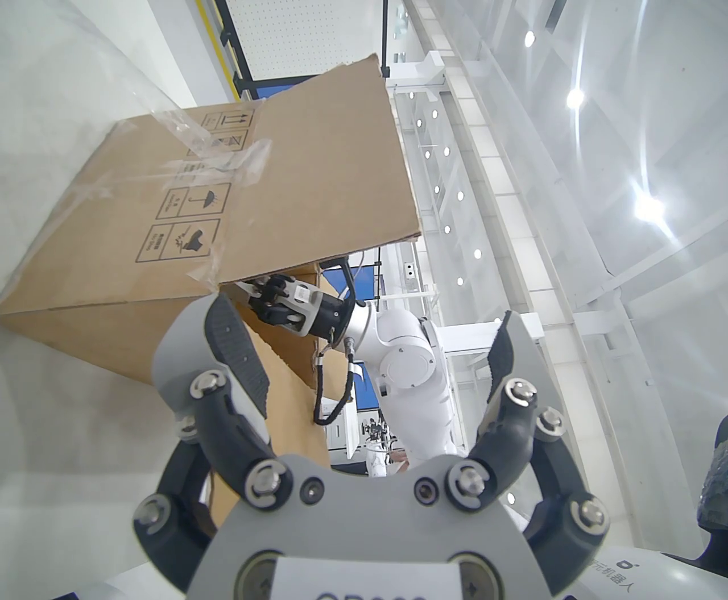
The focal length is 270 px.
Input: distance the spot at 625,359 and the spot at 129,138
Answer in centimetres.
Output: I'd say 800.8 centimetres.
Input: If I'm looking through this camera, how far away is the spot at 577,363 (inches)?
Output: I'd say 239.9 inches.
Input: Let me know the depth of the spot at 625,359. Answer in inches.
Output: 220.8 inches from the camera.
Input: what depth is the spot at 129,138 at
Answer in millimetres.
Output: It's roughly 225 millimetres from the lens.
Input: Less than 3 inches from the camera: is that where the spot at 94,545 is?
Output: no
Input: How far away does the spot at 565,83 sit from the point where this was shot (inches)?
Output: 224.4 inches, roughly.
